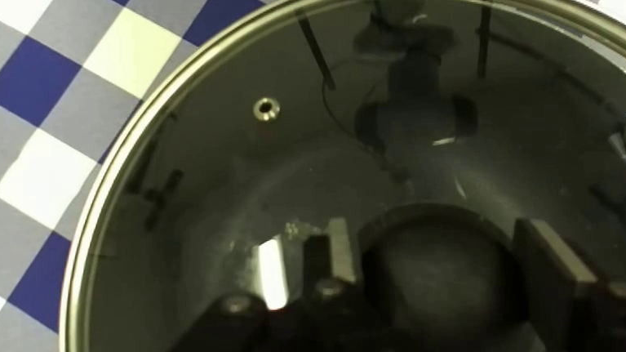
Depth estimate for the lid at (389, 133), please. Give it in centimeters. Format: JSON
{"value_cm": 22.3}
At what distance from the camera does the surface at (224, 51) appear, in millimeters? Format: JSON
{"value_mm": 229}
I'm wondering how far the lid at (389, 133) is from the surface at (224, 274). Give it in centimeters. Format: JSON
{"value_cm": 8.0}
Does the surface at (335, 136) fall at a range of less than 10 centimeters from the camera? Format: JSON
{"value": false}
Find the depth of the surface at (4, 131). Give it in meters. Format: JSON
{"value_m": 0.340}
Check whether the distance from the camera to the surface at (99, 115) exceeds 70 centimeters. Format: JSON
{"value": false}
